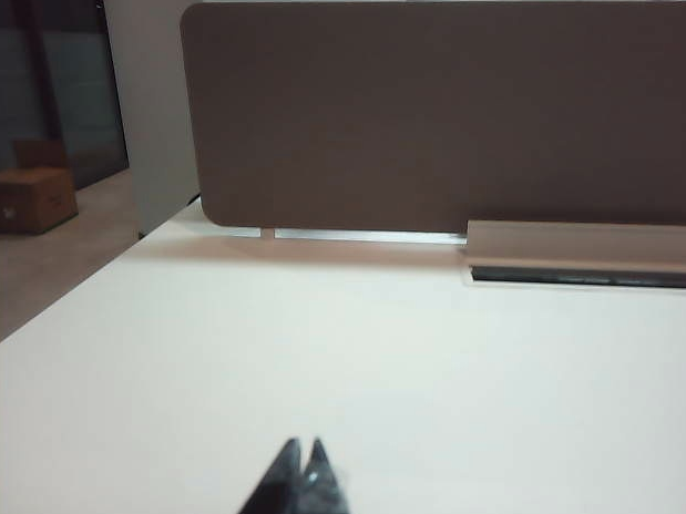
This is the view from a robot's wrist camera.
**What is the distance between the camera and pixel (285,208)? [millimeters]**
805 millimeters

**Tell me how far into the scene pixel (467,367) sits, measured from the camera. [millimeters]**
486 millimeters

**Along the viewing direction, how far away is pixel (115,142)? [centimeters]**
407.2 centimeters

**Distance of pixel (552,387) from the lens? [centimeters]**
45.5 centimeters

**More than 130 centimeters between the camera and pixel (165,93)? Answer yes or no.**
yes

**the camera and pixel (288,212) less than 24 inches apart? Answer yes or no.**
no

